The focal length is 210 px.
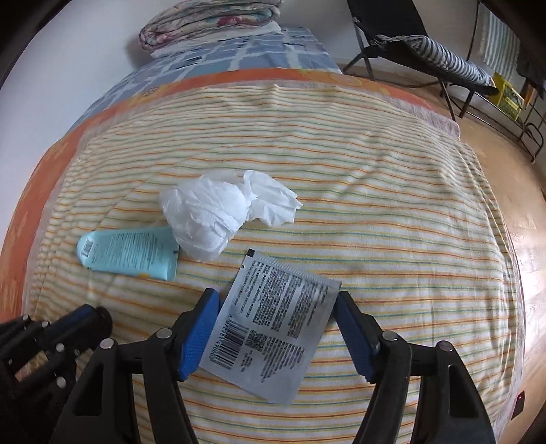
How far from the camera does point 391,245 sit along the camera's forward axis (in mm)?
130

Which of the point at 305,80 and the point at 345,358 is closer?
the point at 345,358

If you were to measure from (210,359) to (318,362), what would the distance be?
6.1cm

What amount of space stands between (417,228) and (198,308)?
0.517 ft

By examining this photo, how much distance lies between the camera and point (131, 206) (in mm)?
148

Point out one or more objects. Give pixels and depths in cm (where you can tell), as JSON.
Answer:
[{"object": "black folding chair", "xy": [391, 18]}, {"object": "silver sachet", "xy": [273, 328], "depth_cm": 11.0}, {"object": "tube", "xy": [127, 254], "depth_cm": 12.2}]

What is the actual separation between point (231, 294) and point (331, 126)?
180mm

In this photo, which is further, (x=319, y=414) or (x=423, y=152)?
(x=423, y=152)

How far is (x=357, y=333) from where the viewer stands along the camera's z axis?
7.8 centimetres

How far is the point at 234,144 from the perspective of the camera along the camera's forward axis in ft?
0.572

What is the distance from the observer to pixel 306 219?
13.9cm

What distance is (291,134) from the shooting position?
0.586 ft

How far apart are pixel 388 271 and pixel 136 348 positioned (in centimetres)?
14.5

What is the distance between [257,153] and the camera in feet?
0.549

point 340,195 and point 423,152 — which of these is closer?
point 340,195

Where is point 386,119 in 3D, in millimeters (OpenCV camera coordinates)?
(135, -143, 197)

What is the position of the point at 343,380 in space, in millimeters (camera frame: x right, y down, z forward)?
(39, 81, 95)

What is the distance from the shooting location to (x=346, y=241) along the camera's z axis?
132 mm
